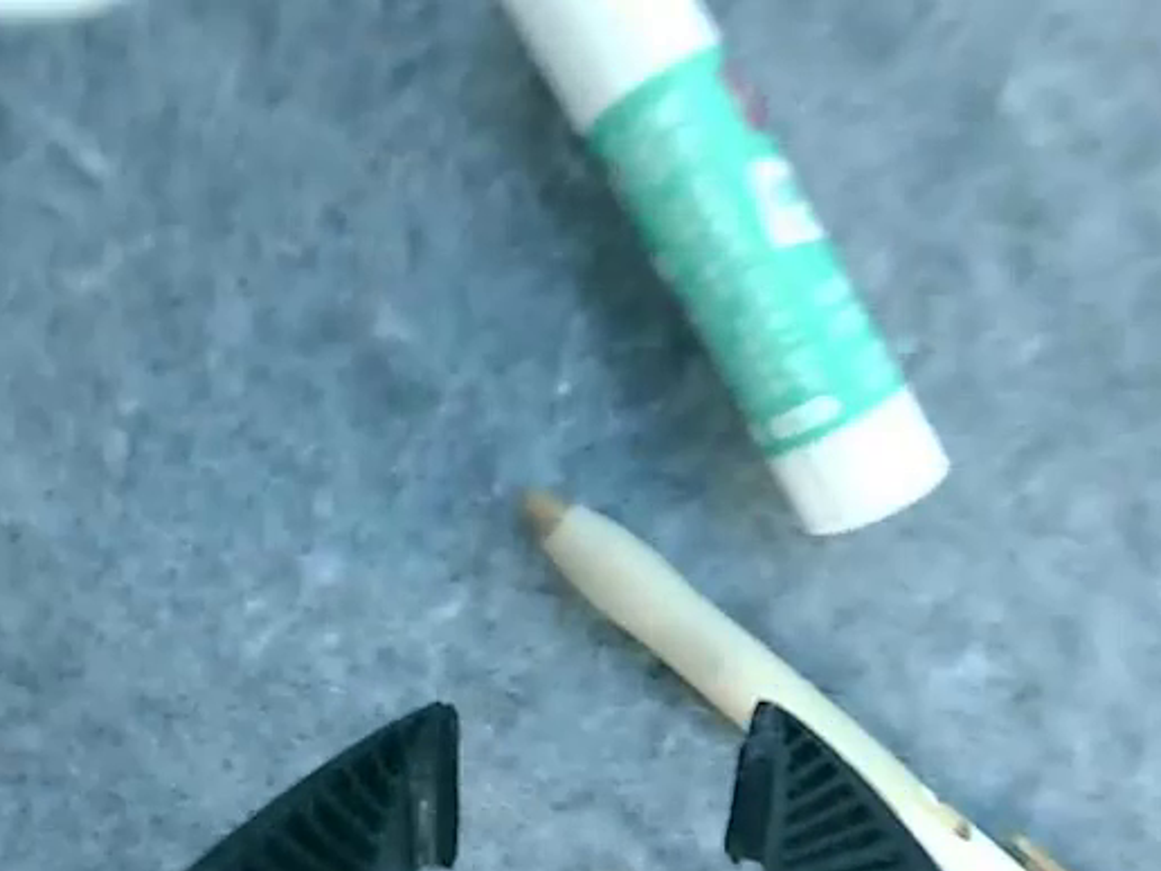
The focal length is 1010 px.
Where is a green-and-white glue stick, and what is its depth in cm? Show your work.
Position in the image: (705, 185)
Edge pixels: (663, 277), (802, 197)
Apparent size = √((802 - 663)² + (277 - 197)²) = 160 px
Actual size ≈ 1.9 cm
Depth = focal length × actual size / apparent size = 1010 × 1.9 / 160 = 12.0 cm
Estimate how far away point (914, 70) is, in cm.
13.7
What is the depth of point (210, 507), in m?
0.140
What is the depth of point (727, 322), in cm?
12.8
